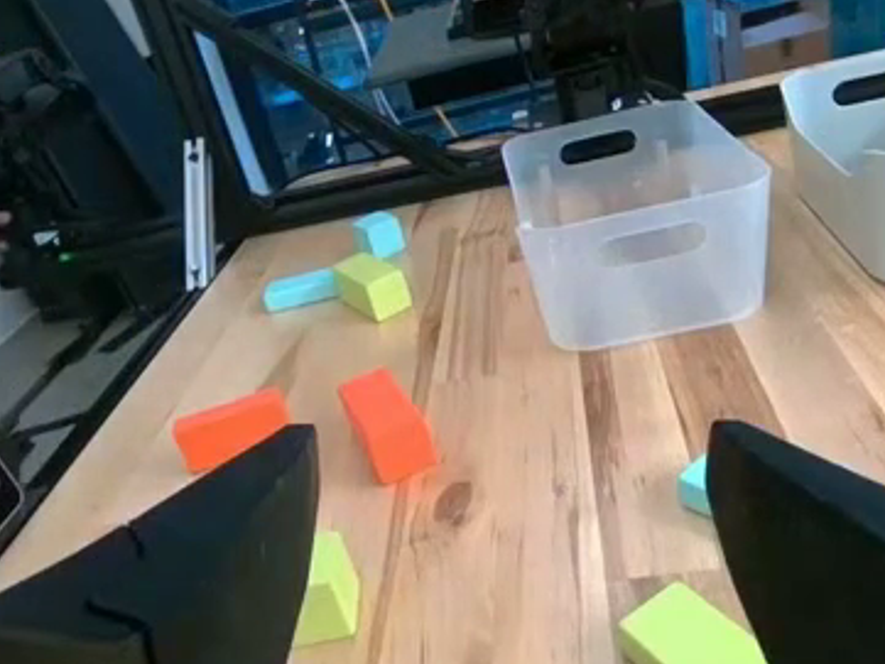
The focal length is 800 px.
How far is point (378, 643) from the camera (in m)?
0.312
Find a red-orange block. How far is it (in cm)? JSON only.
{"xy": [391, 425], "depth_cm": 39.5}
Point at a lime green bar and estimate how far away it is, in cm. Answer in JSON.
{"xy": [690, 648], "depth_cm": 26.0}
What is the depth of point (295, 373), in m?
0.526
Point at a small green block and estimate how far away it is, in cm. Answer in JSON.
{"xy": [329, 608], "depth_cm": 31.2}
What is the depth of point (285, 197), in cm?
83.6
